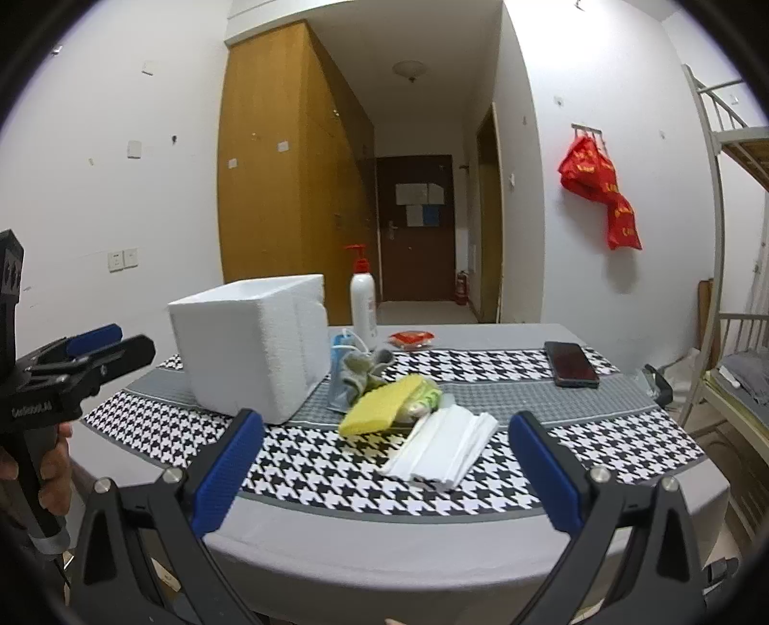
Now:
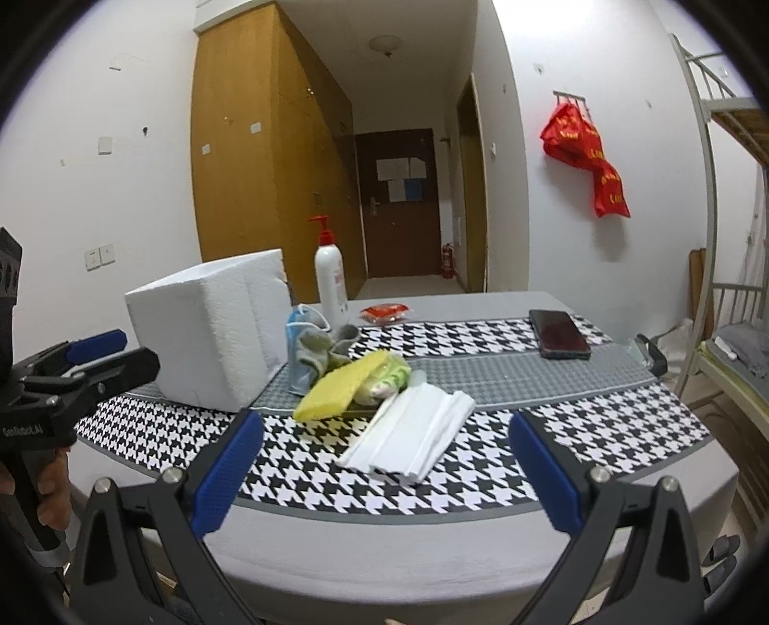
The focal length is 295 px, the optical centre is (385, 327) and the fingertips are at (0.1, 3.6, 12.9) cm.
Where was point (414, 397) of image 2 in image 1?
[445, 417]
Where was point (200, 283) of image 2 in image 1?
[256, 303]
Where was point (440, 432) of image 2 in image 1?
[469, 448]
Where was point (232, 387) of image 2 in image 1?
[277, 401]
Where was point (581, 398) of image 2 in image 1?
[590, 422]
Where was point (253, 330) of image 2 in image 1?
[298, 349]
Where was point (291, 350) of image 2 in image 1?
[335, 371]
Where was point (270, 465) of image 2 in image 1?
[315, 473]
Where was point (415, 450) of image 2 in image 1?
[449, 462]
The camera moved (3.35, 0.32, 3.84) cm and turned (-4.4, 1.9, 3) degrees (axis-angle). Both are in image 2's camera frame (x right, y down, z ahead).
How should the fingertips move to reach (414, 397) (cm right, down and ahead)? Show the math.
Match in image 1: (445, 417)
Lens distortion: too large to triangulate
Depth ~ 28.9 cm
Right of the camera ~ 2.9 cm
Down from the camera ~ 7.0 cm
Offset = (right, down, depth) - fingertips = (2.9, 7.0, 28.9) - (0.1, 3.6, 12.9) = (2.8, 3.4, 16.0) cm
Between the fingers? no
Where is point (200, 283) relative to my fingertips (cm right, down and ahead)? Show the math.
Match in image 1: (256, 303)
Lens distortion: too large to triangulate
Depth ~ 24.5 cm
Right of the camera ~ -18.1 cm
Down from the camera ~ -4.2 cm
Offset = (right, down, depth) - fingertips = (-18.1, -4.2, 24.5) - (0.1, 3.6, 12.9) = (-18.2, -7.8, 11.6) cm
Between the fingers? no
